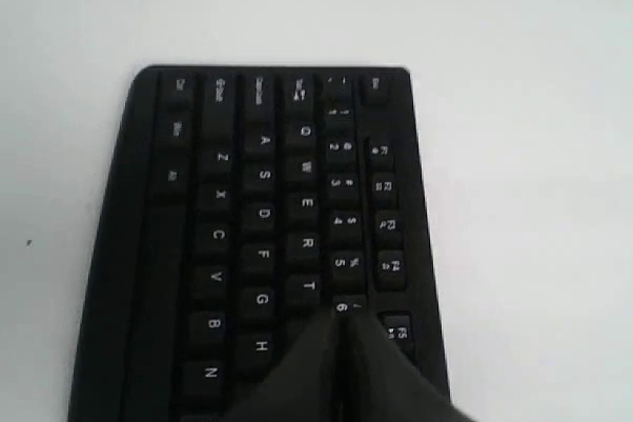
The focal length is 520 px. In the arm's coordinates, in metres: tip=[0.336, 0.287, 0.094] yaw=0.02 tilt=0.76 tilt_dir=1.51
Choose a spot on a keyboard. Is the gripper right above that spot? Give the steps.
Keyboard: pixel (265, 201)
Spot straight below the gripper: (314, 405)
Error right in the image ≈ -0.025 m
Error up in the image ≈ 0.085 m
Image right, in the arm's axes = (cos(yaw), sin(yaw)) = (cos(0.02), sin(0.02)) = (1.000, 0.020)
Image up, in the arm's axes = (-sin(yaw), cos(yaw)) = (-0.020, 1.000)
Move = error right × image right + error up × image up = -0.025 × (1.000, 0.020) + 0.085 × (-0.020, 1.000) = (-0.027, 0.085) m
New position = tip + move = (0.336, 0.287) + (-0.027, 0.085) = (0.309, 0.372) m
Distance to move = √((-0.027)² + 0.085²) = 0.089 m
Lined up (within 0.02 m)? 0.089 ≥ 0.02, so no
